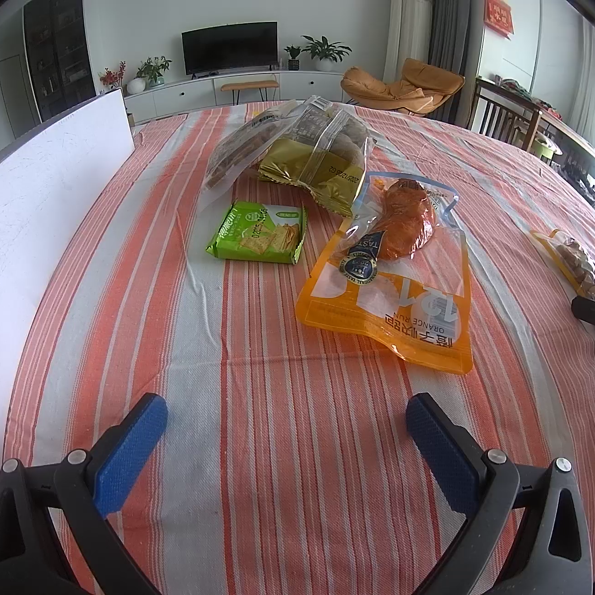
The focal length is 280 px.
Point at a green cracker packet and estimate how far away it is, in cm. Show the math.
Pixel: (254, 230)
Opposite edges: (219, 228), (304, 236)
Size in the image = √((304 − 219)² + (236 − 228)²) = 85 px
Actual size ≈ 5.2 cm
Distance = focal length × actual size / size in the image = 280 × 5.2 / 85 = 17.1 cm
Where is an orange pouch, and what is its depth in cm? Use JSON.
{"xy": [409, 302], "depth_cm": 13.5}
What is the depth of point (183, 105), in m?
1.940
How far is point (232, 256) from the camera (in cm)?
16.0
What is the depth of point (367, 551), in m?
0.075
